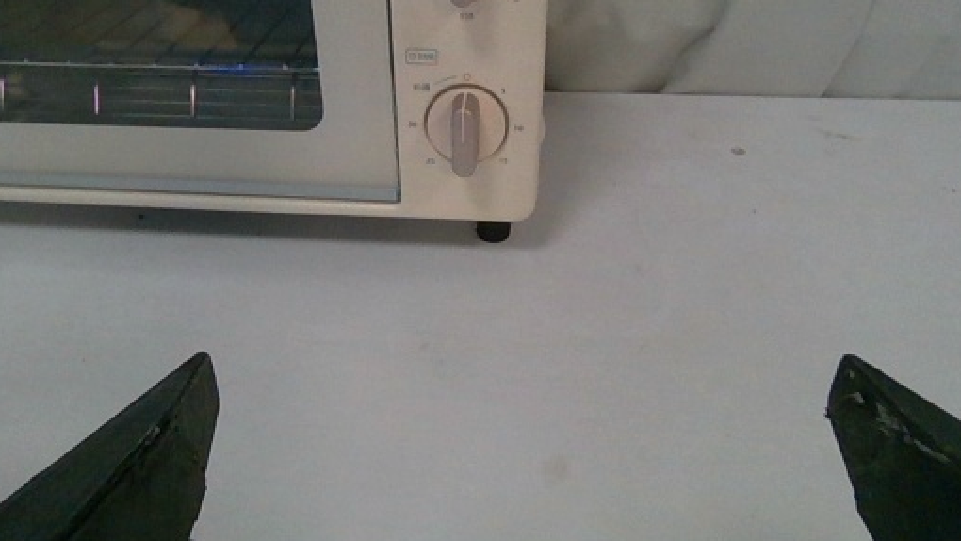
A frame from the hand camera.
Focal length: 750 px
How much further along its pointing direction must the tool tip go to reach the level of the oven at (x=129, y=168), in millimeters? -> about 249 mm
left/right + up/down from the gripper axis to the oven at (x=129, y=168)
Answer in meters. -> left by 0.164 m, down by 0.098 m
